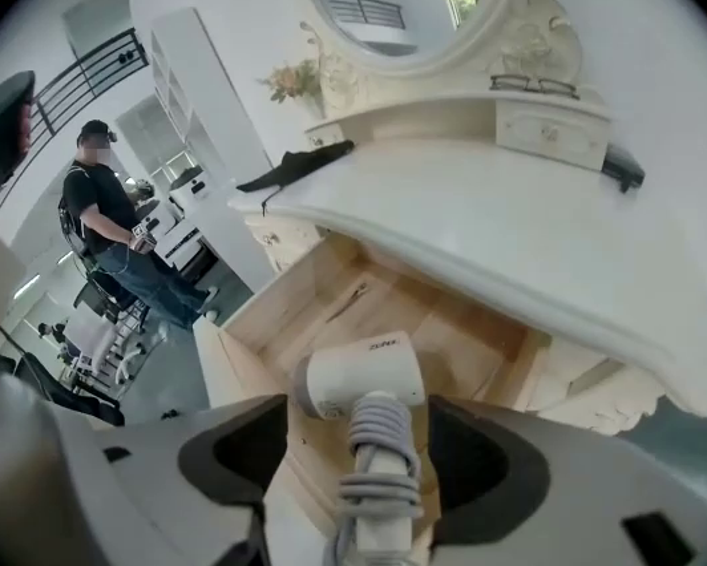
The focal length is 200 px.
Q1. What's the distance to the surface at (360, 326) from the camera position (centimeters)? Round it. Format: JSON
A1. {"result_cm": 27}

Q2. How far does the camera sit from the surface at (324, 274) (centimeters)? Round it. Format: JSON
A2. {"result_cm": 33}

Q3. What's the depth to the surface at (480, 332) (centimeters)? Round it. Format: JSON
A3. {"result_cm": 21}

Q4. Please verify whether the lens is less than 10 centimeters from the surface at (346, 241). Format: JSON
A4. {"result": false}

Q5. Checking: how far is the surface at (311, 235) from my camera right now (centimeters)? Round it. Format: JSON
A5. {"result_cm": 35}

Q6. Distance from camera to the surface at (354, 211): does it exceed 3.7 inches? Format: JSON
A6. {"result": true}

